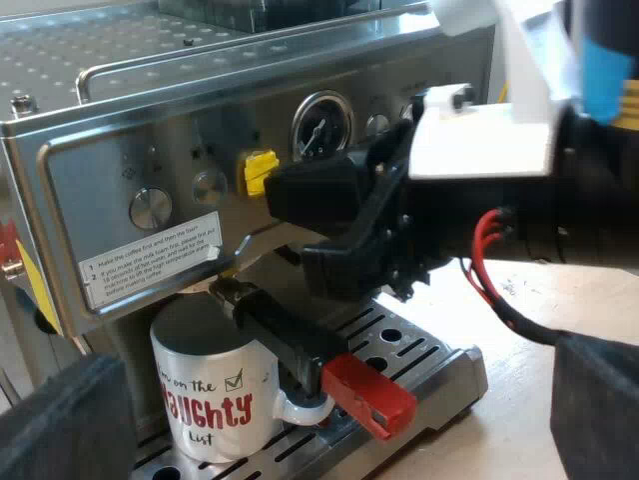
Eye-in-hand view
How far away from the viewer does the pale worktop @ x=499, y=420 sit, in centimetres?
52.3 cm

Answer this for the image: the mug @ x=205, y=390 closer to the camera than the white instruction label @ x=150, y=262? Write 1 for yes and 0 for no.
0

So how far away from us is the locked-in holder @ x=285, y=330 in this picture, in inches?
12.4 in

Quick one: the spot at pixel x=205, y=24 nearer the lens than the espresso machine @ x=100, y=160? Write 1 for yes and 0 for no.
0

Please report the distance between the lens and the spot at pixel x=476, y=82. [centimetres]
40.6 cm

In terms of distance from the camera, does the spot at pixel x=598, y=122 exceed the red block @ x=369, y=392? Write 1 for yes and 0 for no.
0

